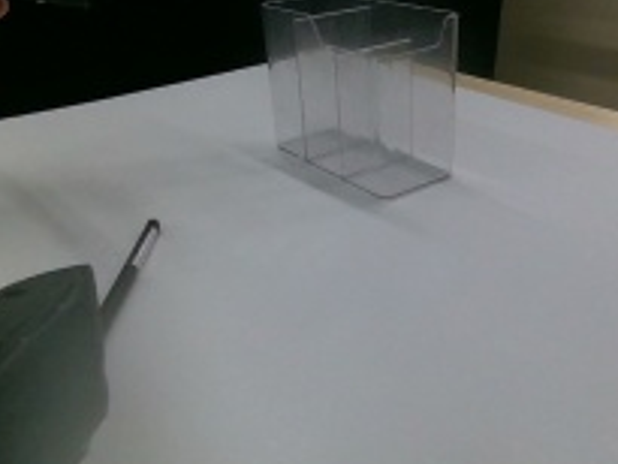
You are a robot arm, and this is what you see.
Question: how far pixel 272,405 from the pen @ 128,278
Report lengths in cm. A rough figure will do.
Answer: 12

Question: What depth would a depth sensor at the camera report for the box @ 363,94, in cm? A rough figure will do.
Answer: 37

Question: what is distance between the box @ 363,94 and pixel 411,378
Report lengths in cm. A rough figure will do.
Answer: 18

